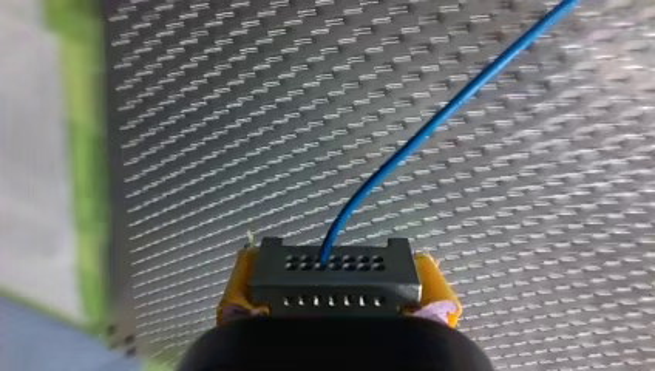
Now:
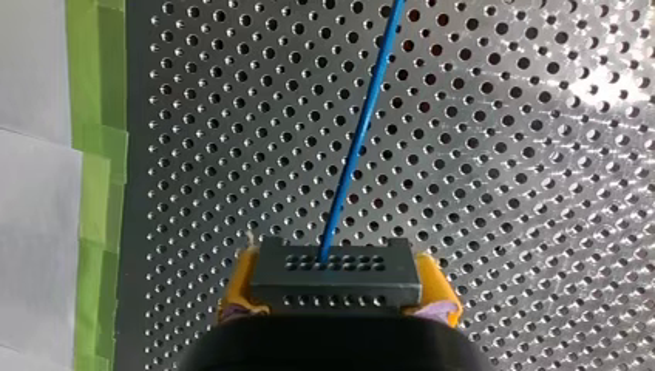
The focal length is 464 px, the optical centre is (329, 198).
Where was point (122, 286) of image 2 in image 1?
[111, 166]
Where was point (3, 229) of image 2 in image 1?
[3, 96]
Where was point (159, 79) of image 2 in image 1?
out of view
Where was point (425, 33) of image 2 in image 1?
out of view
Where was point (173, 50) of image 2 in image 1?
out of view
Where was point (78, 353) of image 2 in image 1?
[77, 215]
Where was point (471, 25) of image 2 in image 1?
out of view
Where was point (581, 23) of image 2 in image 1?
out of view
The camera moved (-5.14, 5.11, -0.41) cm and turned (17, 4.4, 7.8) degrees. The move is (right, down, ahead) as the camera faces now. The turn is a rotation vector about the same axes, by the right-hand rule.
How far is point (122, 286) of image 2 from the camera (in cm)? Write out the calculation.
Match in image 1: (111, 166)
Lens distortion: small
Corrected for the turn = (111, 166) rotated by (-17, -4.4, -7.8) degrees = (64, 342)
Shift in x = 64 − 122 = -58 px
Pixels from centre = 64 − 329 = -265 px
Depth = (focal length × move right − pixels from centre × move ahead) ÷ shift = (464 × (-5.14) − (-265) × (-0.41)) ÷ (-58) = (-2384.96 − 108.65) ÷ (-58) = -2493.61 ÷ (-58) = 43.0 cm
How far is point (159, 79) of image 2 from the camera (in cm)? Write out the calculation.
Match in image 1: out of view, so can't triangulate
Depth by eye ≈ 36.7 cm
